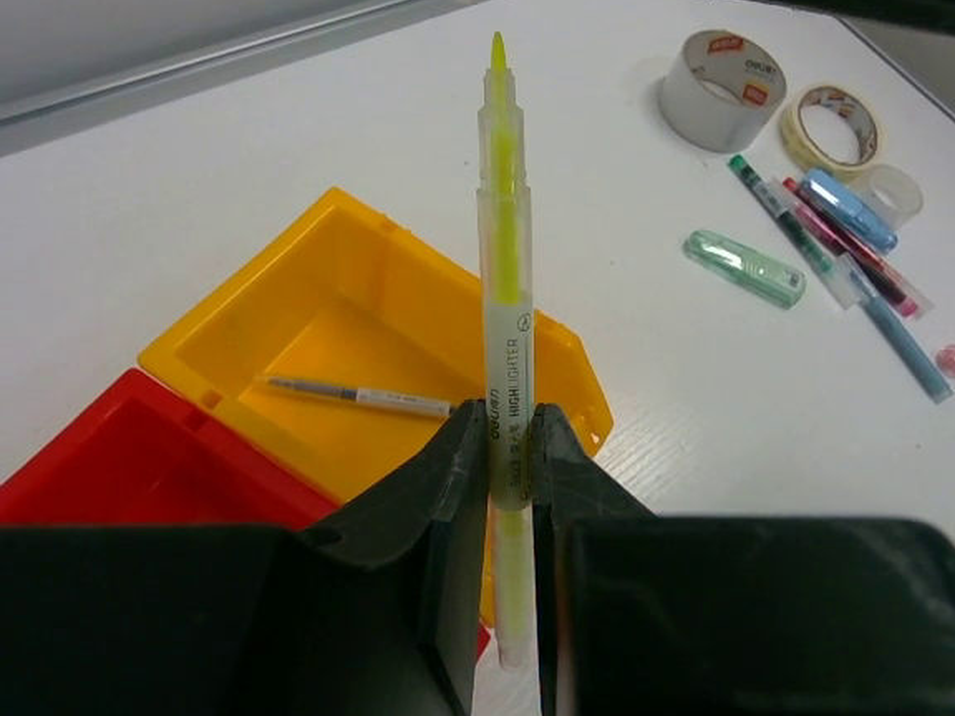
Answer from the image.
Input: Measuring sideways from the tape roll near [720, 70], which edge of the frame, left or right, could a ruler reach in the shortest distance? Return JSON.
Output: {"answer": "right"}
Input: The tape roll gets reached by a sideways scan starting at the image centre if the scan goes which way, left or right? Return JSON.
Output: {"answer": "right"}
